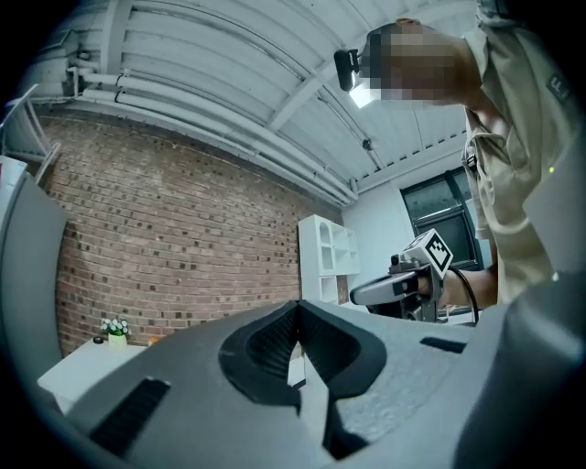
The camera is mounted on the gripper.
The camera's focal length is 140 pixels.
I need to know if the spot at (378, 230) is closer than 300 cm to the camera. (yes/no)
Yes
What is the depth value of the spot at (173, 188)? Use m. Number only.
0.882
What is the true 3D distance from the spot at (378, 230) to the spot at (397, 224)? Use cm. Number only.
31.6
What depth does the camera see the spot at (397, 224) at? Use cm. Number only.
184.4
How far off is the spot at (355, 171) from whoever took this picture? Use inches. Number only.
85.1
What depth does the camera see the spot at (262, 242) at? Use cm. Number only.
133.6
